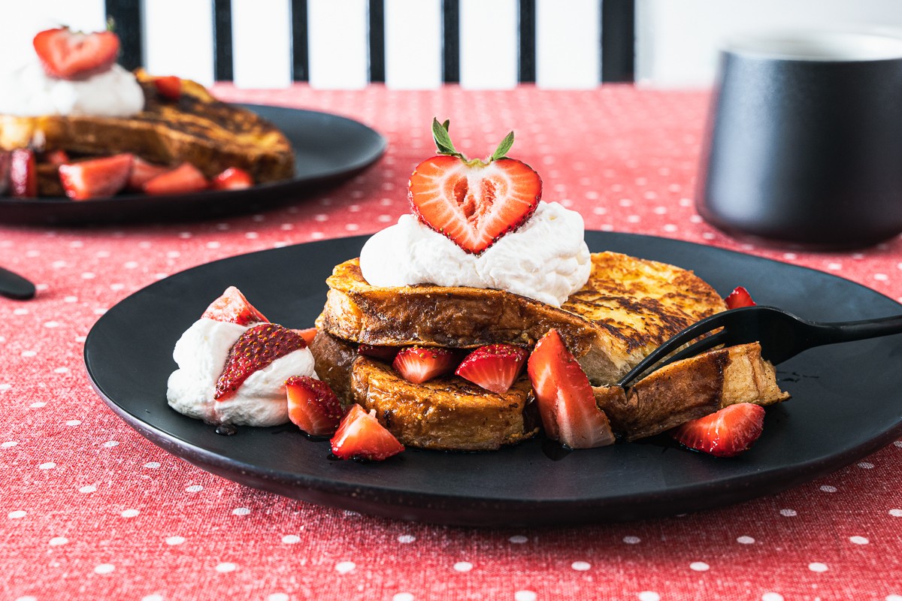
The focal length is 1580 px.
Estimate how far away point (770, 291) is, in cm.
53.7
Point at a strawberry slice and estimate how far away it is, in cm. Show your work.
Position in the image: (473, 193)
Opposite edges: (407, 184), (537, 203)
Size in pixels = √((537 − 407)² + (203 − 184)²) = 131 px
Real size ≈ 3.8 cm
Depth = focal length × real size ÷ size in pixels = 1580 × 3.8 ÷ 131 = 45.8 cm
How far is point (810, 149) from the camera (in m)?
0.604
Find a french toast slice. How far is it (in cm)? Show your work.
Position in the image: (508, 316)
Opposite edges: (316, 320), (724, 309)
Size in pixels = √((724 − 316)² + (320 − 309)²) = 408 px
Real size ≈ 12.0 cm
Depth = focal length × real size ÷ size in pixels = 1580 × 12.0 ÷ 408 = 46.5 cm
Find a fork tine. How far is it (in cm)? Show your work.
Position in the image: (675, 344)
Opposite edges: (617, 383), (727, 312)
Size in pixels = √((727 − 617)² + (383 − 312)²) = 131 px
Real size ≈ 3.8 cm
Depth = focal length × real size ÷ size in pixels = 1580 × 3.8 ÷ 131 = 45.8 cm
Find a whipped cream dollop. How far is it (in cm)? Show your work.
Position in the image: (497, 267)
Opposite edges: (360, 258), (589, 256)
Size in pixels = √((589 − 360)² + (258 − 256)²) = 229 px
Real size ≈ 6.7 cm
Depth = focal length × real size ÷ size in pixels = 1580 × 6.7 ÷ 229 = 46.2 cm
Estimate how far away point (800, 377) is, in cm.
47.3
